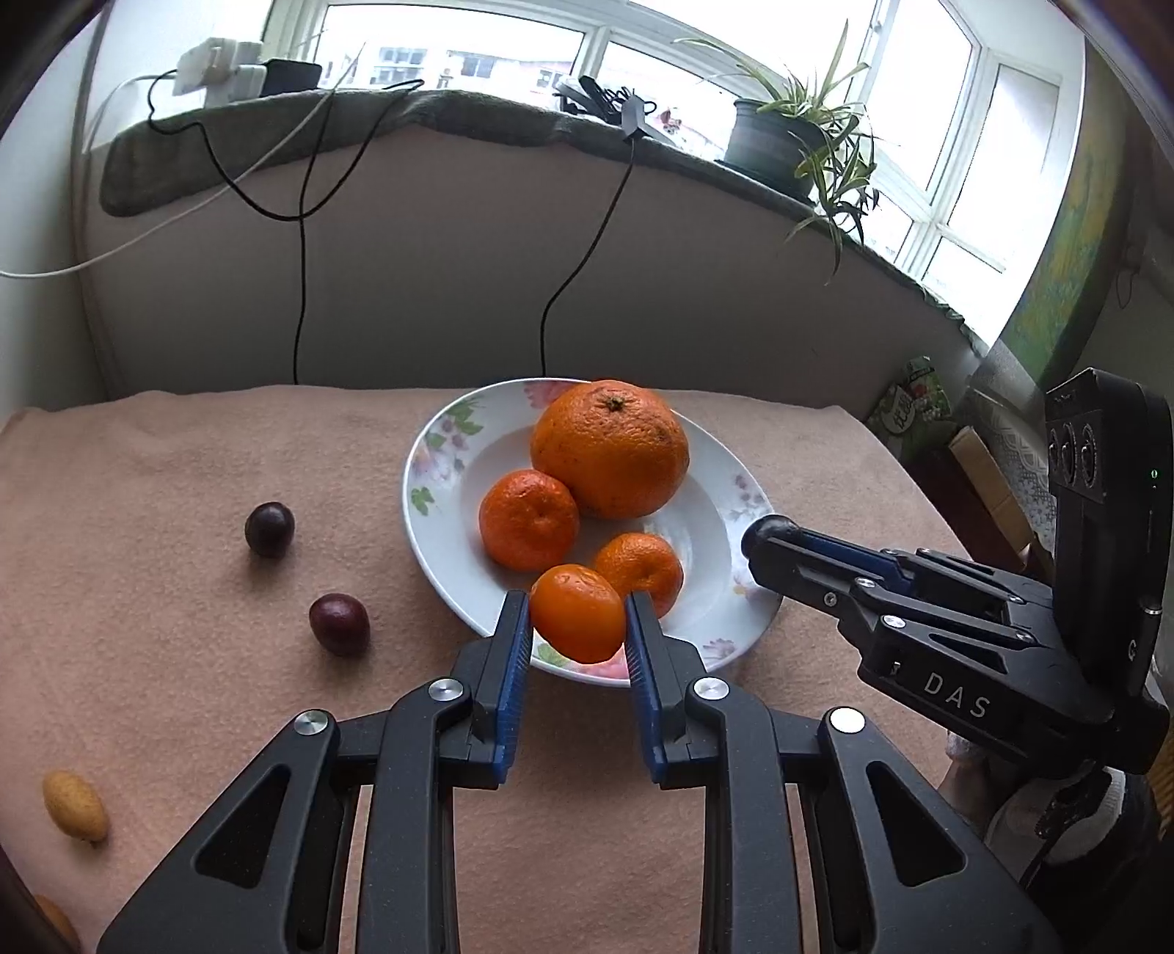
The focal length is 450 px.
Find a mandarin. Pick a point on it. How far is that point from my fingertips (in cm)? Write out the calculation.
Where the fingertips would meet: pixel (577, 605), depth ~ 13.1 cm
Mandarin: pixel (578, 613), depth ~ 10.6 cm
Ahead = object depth - fingertip depth = 10.6 - 13.1 = -2.5 cm
Right of the fingertips ~ 0.0 cm
Down from the fingertips ~ -0.5 cm
Distance = sqrt(ahead**2 + right**2 + down**2) = sqrt((-2.5)**2 + 0.0**2 + (-0.5)**2) = 2.5 cm
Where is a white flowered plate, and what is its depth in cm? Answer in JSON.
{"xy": [441, 470], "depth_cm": 19.1}
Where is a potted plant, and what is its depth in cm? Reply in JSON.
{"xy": [778, 140], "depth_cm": 37.3}
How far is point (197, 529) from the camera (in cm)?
15.3
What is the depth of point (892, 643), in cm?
9.0
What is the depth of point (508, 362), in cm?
42.7
